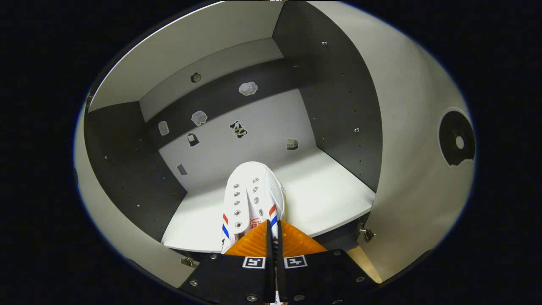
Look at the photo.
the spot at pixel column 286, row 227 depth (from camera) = 109mm
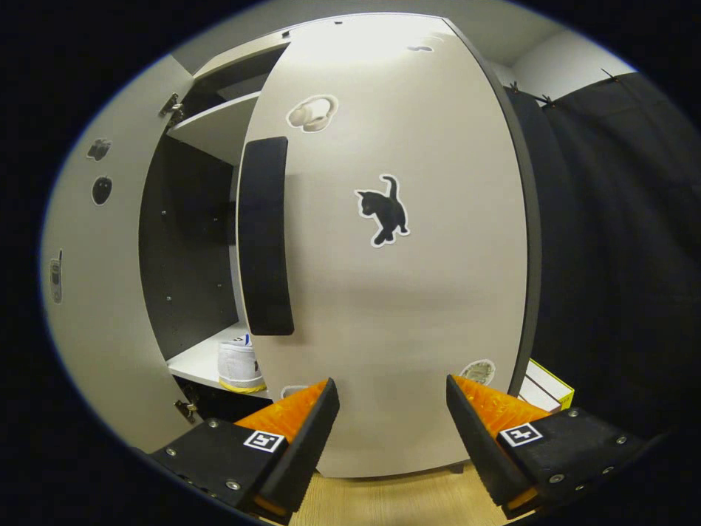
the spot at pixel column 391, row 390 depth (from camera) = 188mm
